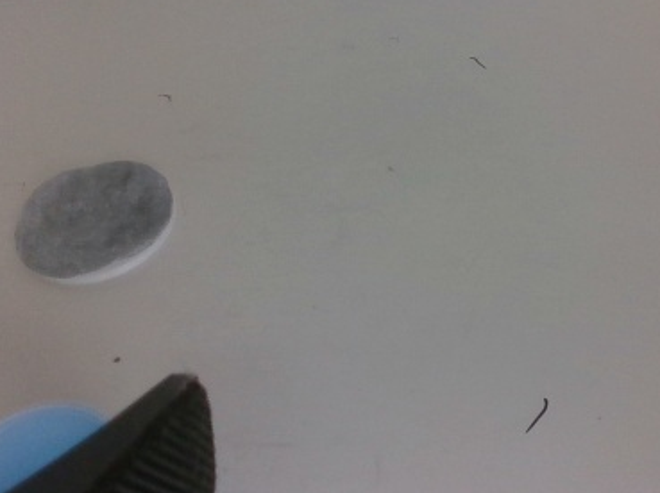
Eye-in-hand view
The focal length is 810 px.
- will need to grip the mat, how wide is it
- about 91 millimetres
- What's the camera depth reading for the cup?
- about 297 millimetres
